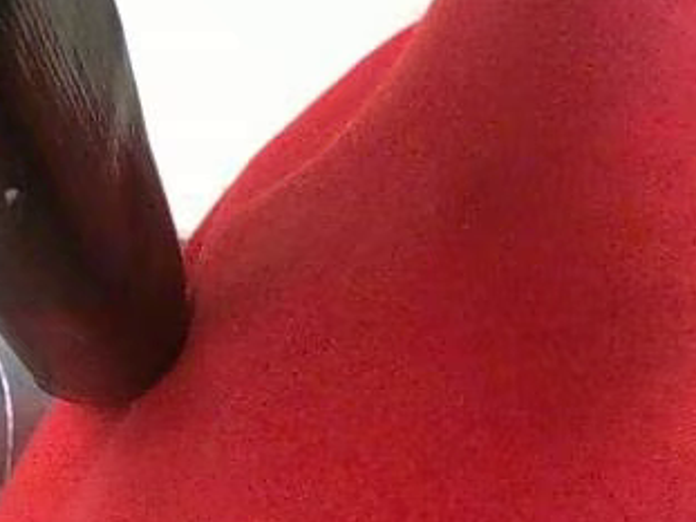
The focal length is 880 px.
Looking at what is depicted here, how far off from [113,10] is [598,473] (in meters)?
0.050

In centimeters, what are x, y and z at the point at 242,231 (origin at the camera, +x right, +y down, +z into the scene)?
(-1.2, -0.3, 10.0)

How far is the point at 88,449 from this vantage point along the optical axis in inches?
3.52

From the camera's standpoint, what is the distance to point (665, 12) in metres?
0.093

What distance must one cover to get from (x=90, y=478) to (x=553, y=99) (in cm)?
5.7

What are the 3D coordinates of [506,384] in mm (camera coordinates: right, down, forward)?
(13, 10, 69)

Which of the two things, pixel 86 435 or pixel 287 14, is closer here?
pixel 86 435

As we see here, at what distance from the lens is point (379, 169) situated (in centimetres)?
9.3

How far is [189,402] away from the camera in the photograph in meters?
0.081

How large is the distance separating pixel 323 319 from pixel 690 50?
4.6 centimetres

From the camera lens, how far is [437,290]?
77 millimetres

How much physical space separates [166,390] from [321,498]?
0.88 inches

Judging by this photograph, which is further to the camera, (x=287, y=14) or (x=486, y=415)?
(x=287, y=14)

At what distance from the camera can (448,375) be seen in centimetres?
7.2

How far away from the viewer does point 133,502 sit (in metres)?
0.077

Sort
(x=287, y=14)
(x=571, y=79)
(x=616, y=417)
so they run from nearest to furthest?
(x=616, y=417) < (x=571, y=79) < (x=287, y=14)

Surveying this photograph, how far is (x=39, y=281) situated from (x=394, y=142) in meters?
0.041

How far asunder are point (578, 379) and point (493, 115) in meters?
0.031

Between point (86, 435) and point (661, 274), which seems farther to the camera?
point (86, 435)

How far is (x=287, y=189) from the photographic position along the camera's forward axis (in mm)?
103

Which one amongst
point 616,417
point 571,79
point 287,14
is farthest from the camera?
point 287,14

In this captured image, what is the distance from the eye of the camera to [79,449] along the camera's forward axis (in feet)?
0.301

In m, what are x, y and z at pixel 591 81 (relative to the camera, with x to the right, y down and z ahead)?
(0.023, -0.017, 0.086)
